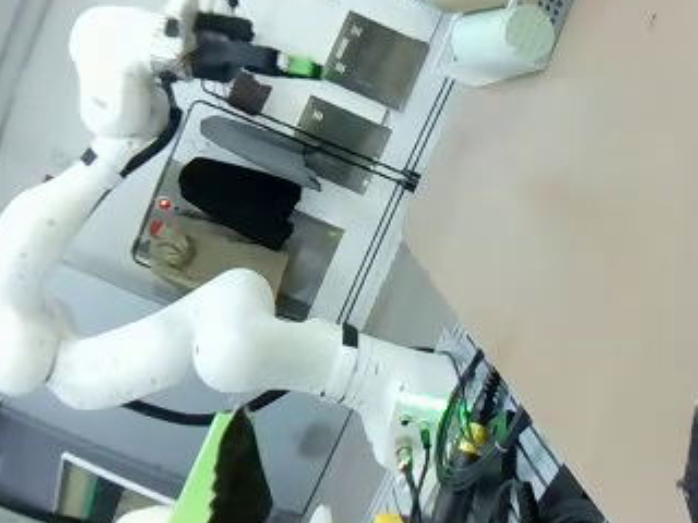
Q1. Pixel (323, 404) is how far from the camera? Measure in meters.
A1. 4.404 m or so.

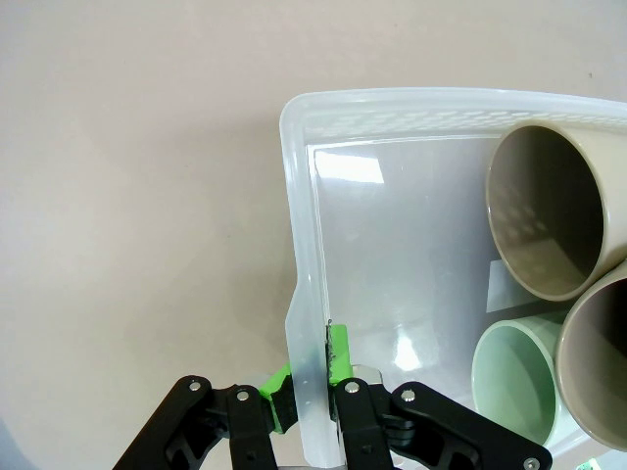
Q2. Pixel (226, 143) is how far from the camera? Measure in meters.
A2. 0.212 m or so.

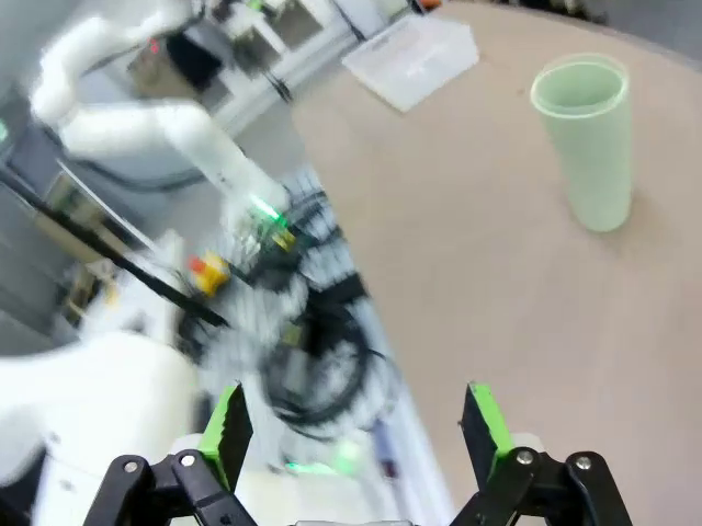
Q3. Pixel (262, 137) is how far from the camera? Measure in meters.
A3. 3.510 m or so.

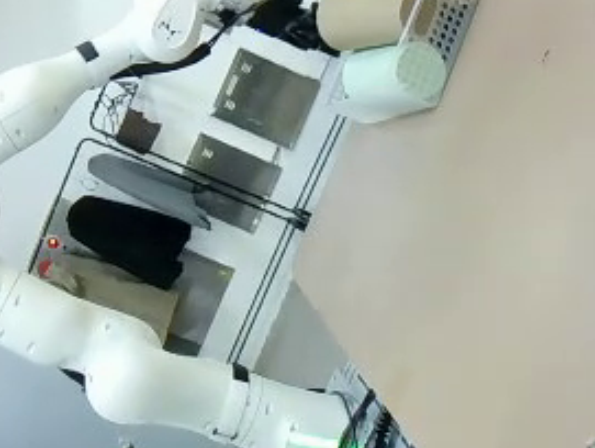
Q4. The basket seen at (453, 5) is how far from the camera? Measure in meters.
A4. 0.922 m or so.

